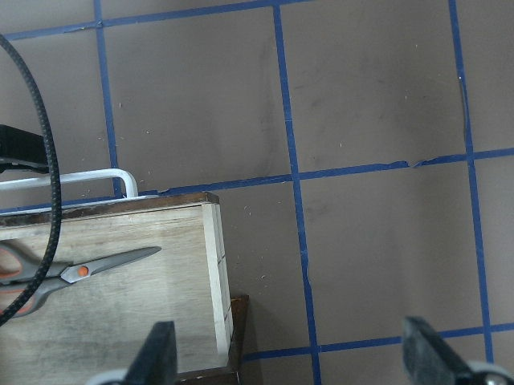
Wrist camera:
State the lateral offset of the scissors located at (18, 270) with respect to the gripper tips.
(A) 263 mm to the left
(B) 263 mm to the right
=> A
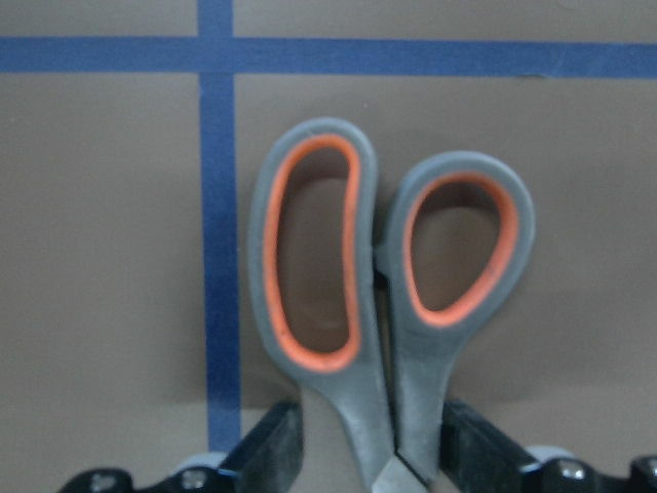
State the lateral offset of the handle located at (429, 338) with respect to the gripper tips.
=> 16 mm to the right
